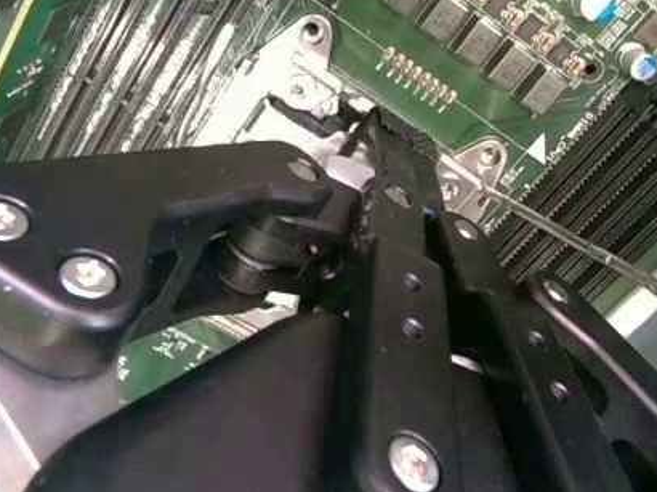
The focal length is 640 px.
Of point (36, 188) and point (572, 47), the more remote from the camera is point (572, 47).
Along the camera's viewing axis, point (503, 260) is one hundred eighty-three millimetres out.
The camera is separated from point (92, 391) by seventy-two millimetres.
Between point (143, 146) and point (361, 300), the nearer to the camera turns out to be point (361, 300).
From the lens, point (419, 71) is about one hundred fifty-six millimetres away.
Measured in 3D, the distance from point (36, 188) to point (92, 391) is twenty-six millimetres.
distance from point (503, 260) to point (143, 146) is roughly one hundred six millimetres
